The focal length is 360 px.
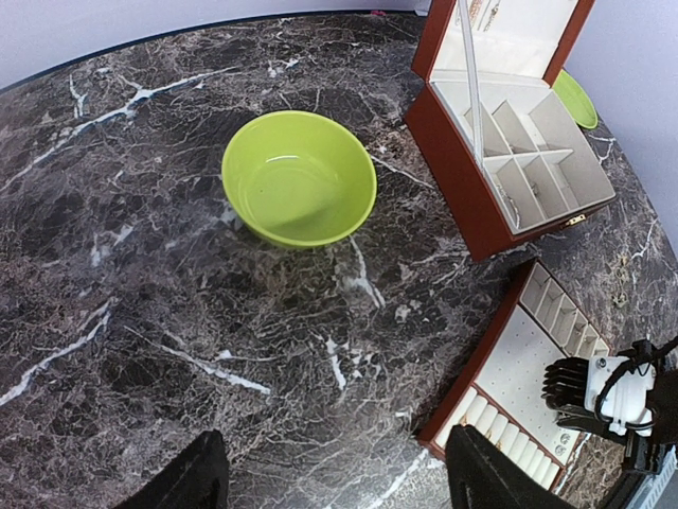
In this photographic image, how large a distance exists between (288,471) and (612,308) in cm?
43.1

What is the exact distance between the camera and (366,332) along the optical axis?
279mm

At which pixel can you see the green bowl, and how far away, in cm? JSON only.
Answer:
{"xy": [299, 178], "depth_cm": 29.5}

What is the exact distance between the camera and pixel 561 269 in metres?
0.36

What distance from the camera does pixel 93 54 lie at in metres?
0.30

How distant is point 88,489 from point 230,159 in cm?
26.6

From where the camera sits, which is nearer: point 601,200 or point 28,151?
point 28,151

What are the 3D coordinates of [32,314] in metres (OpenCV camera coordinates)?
(-0.230, 0.045, 0.213)

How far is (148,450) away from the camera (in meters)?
0.21

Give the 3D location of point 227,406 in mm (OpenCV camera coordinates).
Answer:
(-72, 106, 235)

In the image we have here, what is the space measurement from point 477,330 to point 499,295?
47 mm

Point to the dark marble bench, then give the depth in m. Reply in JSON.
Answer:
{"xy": [127, 318], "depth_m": 0.236}

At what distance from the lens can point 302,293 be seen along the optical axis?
0.28 m

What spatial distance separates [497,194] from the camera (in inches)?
11.20

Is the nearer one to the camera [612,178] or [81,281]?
[81,281]

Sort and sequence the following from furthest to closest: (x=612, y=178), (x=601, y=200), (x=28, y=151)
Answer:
(x=612, y=178)
(x=601, y=200)
(x=28, y=151)

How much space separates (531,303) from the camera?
305mm

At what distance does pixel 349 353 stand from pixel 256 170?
16.1 centimetres

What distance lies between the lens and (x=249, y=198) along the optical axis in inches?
10.99
